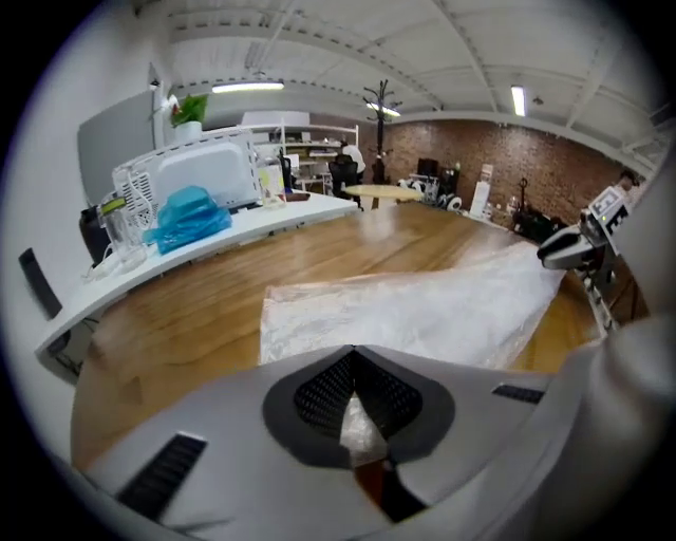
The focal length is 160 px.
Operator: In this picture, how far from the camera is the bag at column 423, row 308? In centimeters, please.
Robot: 17.2 centimeters, roughly.
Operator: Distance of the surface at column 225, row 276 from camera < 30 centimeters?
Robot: Yes
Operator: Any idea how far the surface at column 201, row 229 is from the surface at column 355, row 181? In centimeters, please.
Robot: ~236.1 centimeters
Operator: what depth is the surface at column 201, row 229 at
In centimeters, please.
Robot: It's about 27.2 centimeters away.
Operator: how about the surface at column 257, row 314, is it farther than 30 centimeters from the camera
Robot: No
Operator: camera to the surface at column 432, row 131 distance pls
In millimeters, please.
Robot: Its depth is about 2740 millimeters.
